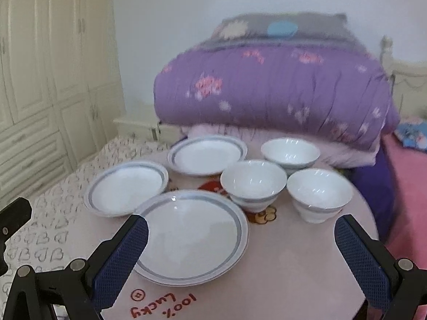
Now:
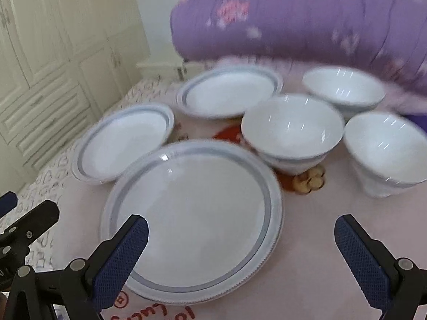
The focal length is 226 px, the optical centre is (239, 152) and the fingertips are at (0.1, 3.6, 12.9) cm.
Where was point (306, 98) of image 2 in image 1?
[262, 162]
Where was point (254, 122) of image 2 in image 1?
[228, 178]
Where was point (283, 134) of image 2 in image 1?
[247, 186]
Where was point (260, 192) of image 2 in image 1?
[233, 222]
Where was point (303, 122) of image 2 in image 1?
[260, 177]
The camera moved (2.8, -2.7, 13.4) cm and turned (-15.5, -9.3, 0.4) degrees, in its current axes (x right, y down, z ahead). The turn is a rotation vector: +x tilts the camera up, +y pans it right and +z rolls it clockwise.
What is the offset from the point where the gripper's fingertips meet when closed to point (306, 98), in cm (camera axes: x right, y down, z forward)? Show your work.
Same point in image 1: (262, 162)
Lens distortion: small
Corrected for the turn = (262, 162) rotated by (15.5, 9.3, -0.4) degrees = (301, 99)
Shift in x = 301 - 306 = -5 px, too small to triangulate
Estimated depth ≈ 27.9 cm
Right of the camera ≈ 8.6 cm
Down from the camera ≈ -7.0 cm
From the fingertips = (right, down, depth) - fingertips = (8.6, -7.0, 27.9) - (0.1, 3.6, 12.9) = (8.5, -10.6, 15.0) cm
Is that point where the fingertips would close? no
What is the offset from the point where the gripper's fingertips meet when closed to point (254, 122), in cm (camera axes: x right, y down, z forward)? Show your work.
Same point in image 1: (228, 178)
Lens distortion: small
Corrected for the turn = (228, 178) rotated by (15.5, 9.3, -0.4) degrees = (265, 116)
Shift in x = 265 - 254 = 11 px
Pixels from centre = 265 - 239 = 26 px
Depth = (focal length * move right - pixels from centre * move ahead) / shift = (226 * 2.8 - 26 * 13.4) / 11 = (632.8 - 348.4) / 11 = 284.4 / 11 = 25.9 cm
Right of the camera = (x - centre x) * depth / focal length = (254 - 239) * 25.9 / 226 = 1.7 cm
Down from the camera = (y - centre y) * depth / focal length = (122 - 152) * 25.9 / 226 = -3.4 cm
From the fingertips = (right, down, depth) - fingertips = (1.7, -3.4, 25.9) - (0.1, 3.6, 12.9) = (1.6, -7.0, 13.0) cm
Is that point where the fingertips would close? no
